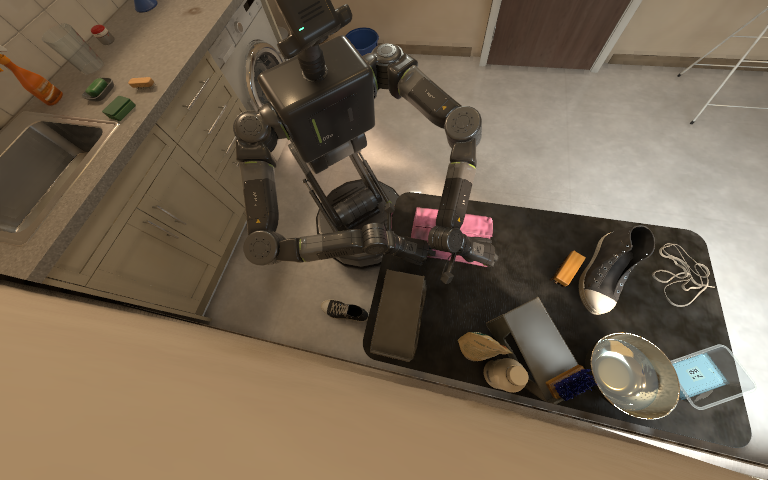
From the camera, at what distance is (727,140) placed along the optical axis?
1856 mm

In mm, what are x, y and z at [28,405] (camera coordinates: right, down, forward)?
(-143, 67, 114)

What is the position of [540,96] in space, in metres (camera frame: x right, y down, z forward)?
(1.196, -1.097, 2.165)

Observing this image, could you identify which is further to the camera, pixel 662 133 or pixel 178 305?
pixel 662 133

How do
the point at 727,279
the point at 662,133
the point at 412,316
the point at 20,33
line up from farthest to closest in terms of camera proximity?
1. the point at 662,133
2. the point at 727,279
3. the point at 20,33
4. the point at 412,316

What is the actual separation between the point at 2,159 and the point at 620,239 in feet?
7.19

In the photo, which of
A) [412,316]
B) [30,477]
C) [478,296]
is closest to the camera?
[30,477]

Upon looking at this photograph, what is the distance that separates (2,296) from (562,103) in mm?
2819

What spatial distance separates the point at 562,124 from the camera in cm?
203.6

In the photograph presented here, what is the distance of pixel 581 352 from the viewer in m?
0.80

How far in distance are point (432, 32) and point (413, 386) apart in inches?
103.27

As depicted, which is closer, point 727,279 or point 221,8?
point 221,8

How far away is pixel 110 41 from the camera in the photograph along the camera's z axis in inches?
52.66

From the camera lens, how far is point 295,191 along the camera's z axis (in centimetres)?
201.4

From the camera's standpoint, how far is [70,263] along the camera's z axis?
0.98 m

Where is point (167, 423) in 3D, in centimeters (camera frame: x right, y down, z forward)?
(-9.9, 8.4, 13.0)

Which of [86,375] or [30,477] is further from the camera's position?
[86,375]

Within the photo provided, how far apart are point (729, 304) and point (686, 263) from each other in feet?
3.51

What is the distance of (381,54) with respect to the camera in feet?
2.69

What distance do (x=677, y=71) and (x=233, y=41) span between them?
309.9cm

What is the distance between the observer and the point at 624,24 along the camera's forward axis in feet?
6.25

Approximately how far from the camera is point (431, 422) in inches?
11.77

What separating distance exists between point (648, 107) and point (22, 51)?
3.50 m
